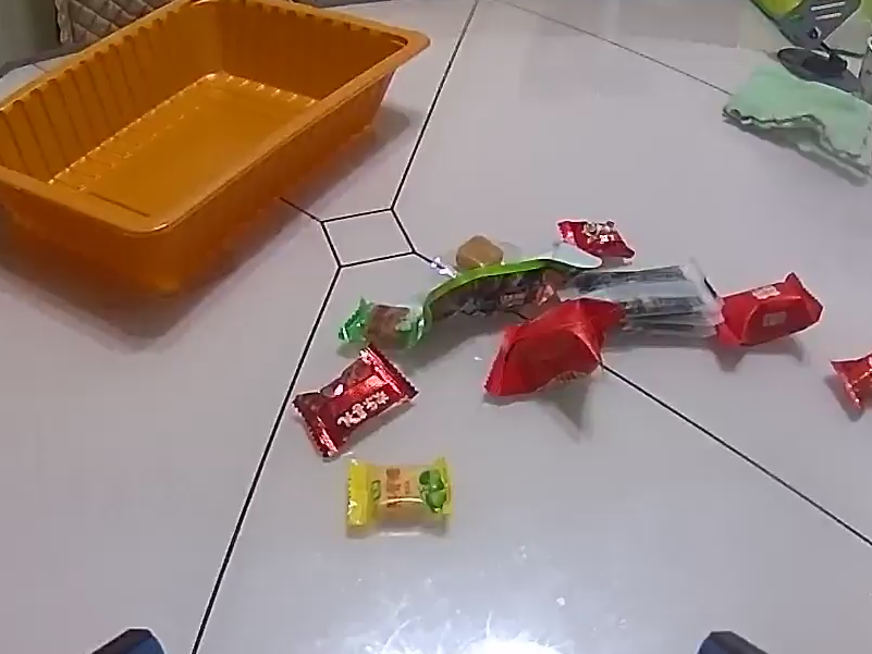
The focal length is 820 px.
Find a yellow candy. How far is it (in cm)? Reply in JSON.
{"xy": [396, 495], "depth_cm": 35.4}
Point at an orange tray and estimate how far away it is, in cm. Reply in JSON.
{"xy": [179, 112], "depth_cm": 56.0}
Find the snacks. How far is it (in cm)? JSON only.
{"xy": [544, 328], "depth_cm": 38.4}
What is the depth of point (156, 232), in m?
0.369
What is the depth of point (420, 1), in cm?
71.3
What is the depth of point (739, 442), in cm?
39.7
